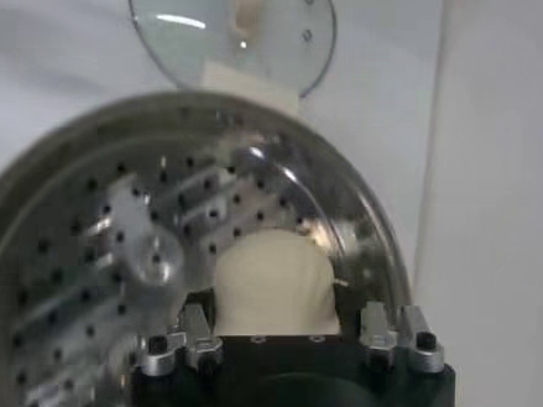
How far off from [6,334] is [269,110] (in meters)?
0.231

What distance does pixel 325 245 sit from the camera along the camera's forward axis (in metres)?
0.337

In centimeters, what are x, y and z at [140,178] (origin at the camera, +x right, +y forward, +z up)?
(-10.1, 31.2, 1.9)

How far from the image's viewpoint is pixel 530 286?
436 mm

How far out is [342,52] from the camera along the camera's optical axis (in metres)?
0.585

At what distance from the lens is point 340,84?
57.6 centimetres

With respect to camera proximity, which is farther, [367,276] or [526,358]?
[526,358]

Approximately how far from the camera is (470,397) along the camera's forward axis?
1.531ft

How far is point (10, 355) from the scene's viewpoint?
262mm

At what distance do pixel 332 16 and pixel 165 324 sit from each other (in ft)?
1.607

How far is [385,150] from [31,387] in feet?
1.631

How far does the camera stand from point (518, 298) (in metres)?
0.443

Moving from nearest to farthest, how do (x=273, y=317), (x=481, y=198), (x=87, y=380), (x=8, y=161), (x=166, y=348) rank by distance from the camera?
(x=166, y=348) → (x=273, y=317) → (x=87, y=380) → (x=8, y=161) → (x=481, y=198)

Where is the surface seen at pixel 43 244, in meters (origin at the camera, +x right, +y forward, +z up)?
(-0.160, 0.280, -0.029)

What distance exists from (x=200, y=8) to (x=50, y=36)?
0.184 meters

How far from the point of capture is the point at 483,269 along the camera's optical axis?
494mm

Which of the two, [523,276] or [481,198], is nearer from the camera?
[523,276]

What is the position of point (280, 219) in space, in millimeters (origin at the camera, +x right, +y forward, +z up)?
(7, 345, -13)

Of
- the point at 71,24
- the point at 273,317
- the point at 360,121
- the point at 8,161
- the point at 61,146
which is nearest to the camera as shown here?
the point at 273,317

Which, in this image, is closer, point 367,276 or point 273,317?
point 273,317

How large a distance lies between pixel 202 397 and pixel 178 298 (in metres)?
0.181

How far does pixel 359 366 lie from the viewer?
0.149 meters

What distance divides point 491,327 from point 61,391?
436mm
